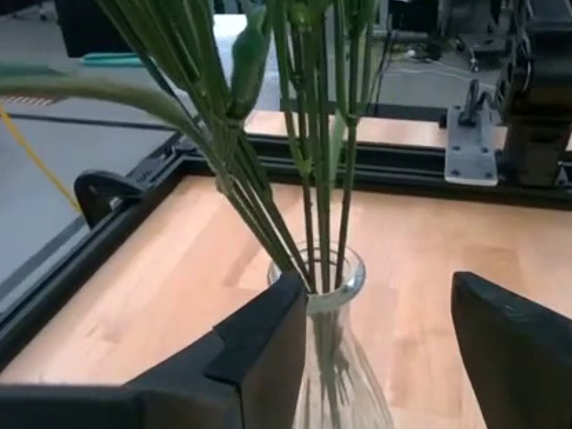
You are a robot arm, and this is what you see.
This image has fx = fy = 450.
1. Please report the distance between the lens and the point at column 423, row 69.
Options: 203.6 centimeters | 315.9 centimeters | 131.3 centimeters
315.9 centimeters
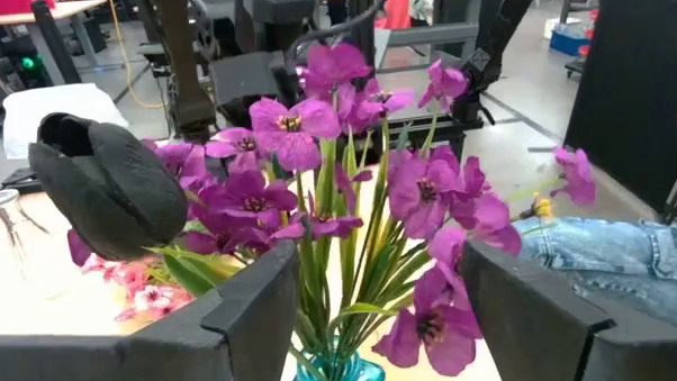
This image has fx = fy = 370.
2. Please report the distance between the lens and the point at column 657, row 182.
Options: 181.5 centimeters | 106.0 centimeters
181.5 centimeters
